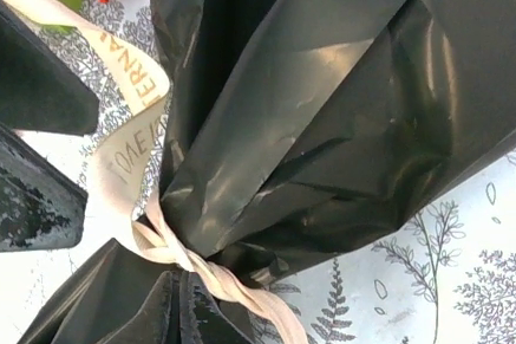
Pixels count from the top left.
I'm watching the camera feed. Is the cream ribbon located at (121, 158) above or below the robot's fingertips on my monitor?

Above.

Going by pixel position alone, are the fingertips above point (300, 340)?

Yes.

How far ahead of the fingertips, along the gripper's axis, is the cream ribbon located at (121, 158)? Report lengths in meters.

About 0.058 m.

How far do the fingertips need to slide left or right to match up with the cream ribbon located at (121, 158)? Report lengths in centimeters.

2.2 cm to the left.

